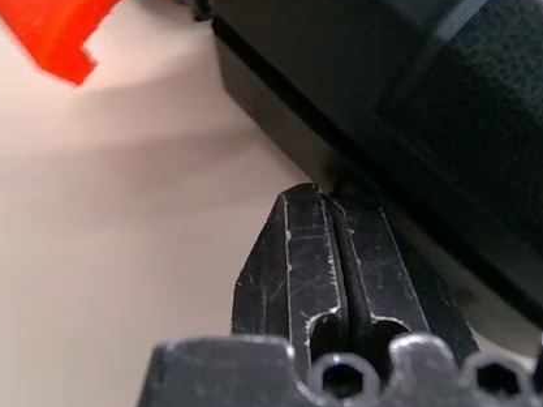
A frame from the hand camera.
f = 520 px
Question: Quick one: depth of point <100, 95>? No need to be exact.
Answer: Maybe 5 inches.

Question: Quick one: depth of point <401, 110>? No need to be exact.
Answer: Maybe 3 inches.

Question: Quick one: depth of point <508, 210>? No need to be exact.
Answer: Maybe 3 inches.

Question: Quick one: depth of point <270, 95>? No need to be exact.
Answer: Maybe 4 inches.

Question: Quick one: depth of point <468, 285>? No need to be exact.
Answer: Maybe 3 inches.

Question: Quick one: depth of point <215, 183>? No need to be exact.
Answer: Maybe 5 inches.

